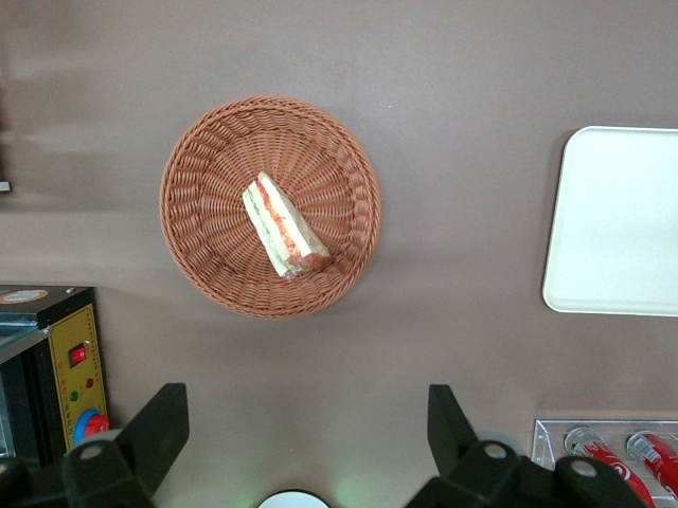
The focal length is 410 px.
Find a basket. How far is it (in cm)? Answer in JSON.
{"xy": [281, 137], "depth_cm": 55.6}
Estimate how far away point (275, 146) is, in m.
0.56
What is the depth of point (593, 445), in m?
0.63
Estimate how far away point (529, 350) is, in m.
0.63
